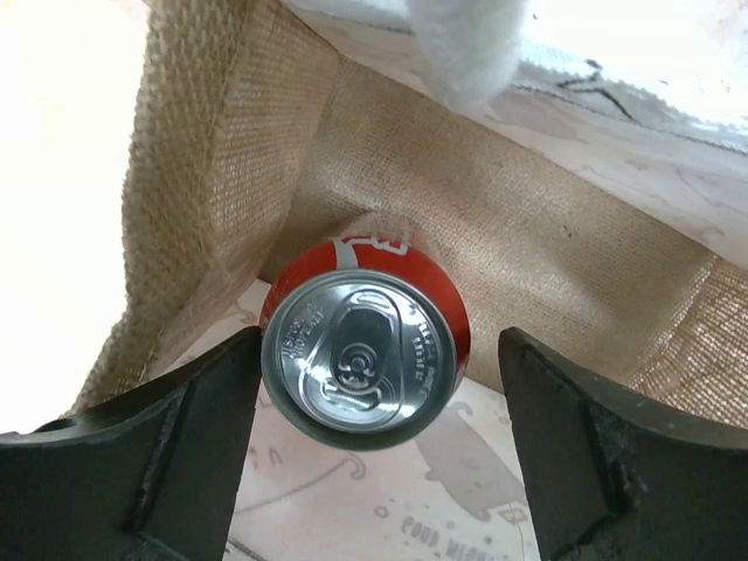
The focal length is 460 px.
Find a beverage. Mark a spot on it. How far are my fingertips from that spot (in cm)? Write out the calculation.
Where the fingertips would meet: at (382, 340), depth ≈ 14.9 cm
Beverage: at (365, 316), depth ≈ 12.5 cm
Ahead = object depth - fingertip depth = 12.5 - 14.9 = -2.4 cm
Right of the fingertips ≈ -0.5 cm
Down from the fingertips ≈ -1.0 cm
Distance = sqrt(ahead^2 + right^2 + down^2) = sqrt((-2.4)^2 + (-0.5)^2 + (-1.0)^2) = 2.6 cm
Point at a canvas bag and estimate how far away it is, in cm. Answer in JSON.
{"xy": [660, 300], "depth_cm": 22.4}
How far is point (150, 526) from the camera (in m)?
0.076
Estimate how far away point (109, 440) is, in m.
0.065
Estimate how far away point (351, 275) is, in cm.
12.3
